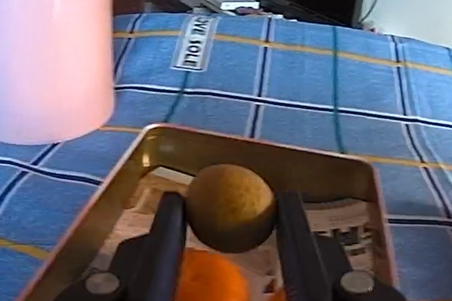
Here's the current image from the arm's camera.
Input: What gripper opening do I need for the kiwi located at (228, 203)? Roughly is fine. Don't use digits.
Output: twenty-five millimetres
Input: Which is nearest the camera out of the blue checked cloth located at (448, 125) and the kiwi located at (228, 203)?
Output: the kiwi
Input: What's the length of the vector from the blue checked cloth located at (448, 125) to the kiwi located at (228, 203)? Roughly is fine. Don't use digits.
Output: three hundred eighty-one millimetres
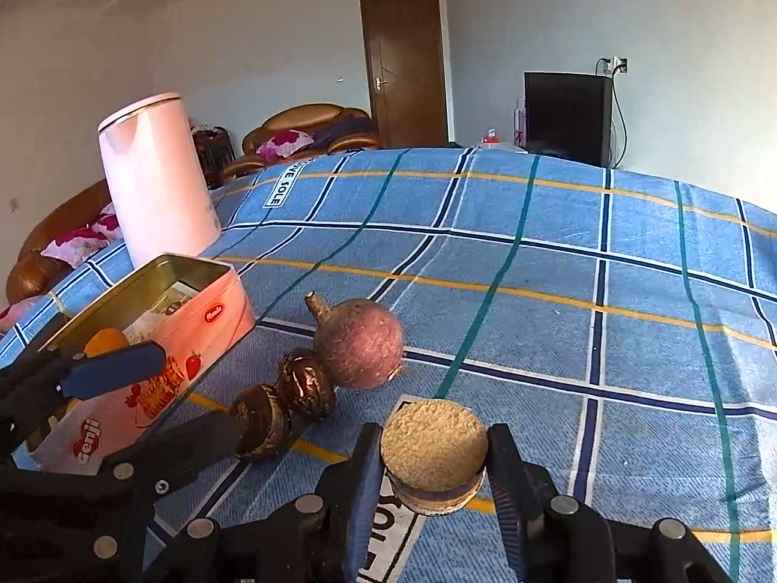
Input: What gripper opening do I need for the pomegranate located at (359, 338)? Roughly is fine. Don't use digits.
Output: forty-five millimetres
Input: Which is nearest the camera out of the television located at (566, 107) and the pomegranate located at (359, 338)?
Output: the pomegranate
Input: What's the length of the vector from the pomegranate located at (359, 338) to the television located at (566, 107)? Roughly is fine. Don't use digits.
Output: one thousand seven hundred eighty-two millimetres
